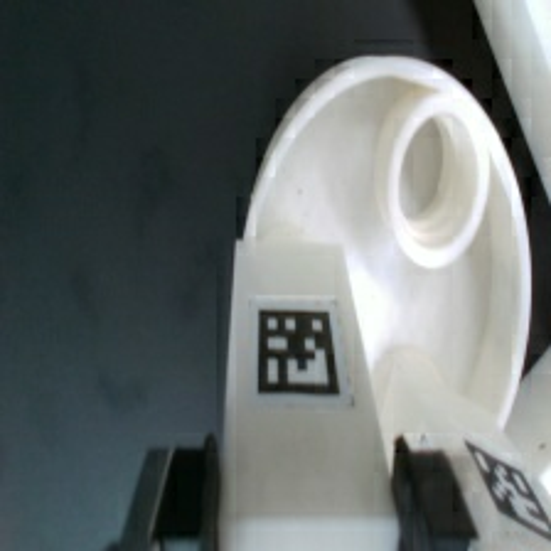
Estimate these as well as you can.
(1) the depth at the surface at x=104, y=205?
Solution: Around 0.159 metres.
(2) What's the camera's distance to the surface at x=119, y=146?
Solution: It's roughly 0.155 metres from the lens.
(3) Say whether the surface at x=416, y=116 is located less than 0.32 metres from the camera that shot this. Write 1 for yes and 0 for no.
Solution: 1
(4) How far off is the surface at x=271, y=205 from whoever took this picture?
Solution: It's about 0.150 metres away.
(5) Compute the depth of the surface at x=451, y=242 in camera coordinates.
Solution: Approximately 0.147 metres.
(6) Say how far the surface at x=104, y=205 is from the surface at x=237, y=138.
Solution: Roughly 0.057 metres in a straight line.
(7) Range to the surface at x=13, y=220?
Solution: Close to 0.160 metres.
